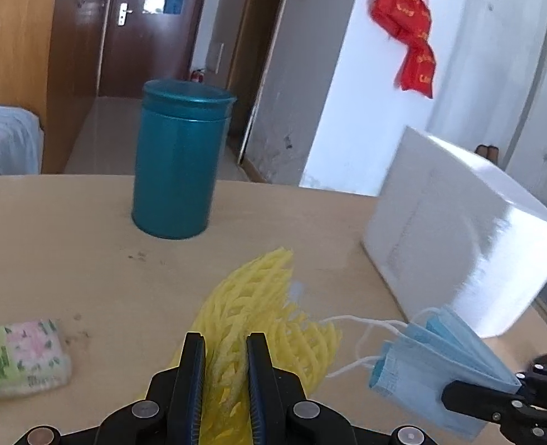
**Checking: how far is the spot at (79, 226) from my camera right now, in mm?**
302mm, roughly.

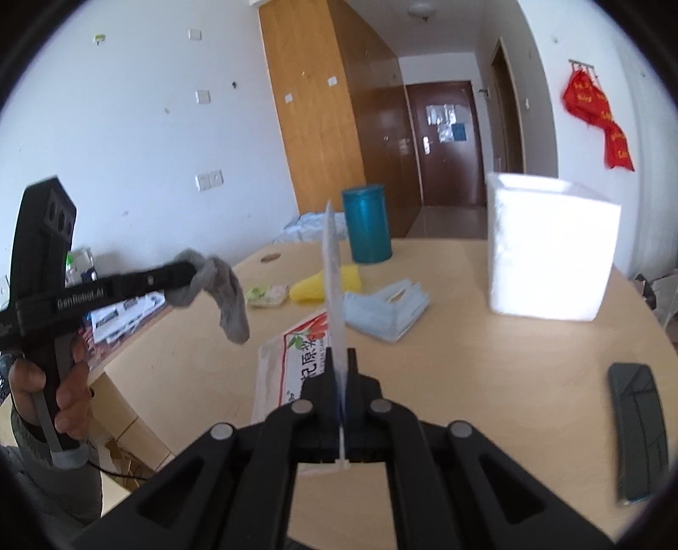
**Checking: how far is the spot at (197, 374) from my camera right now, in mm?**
298mm, roughly.

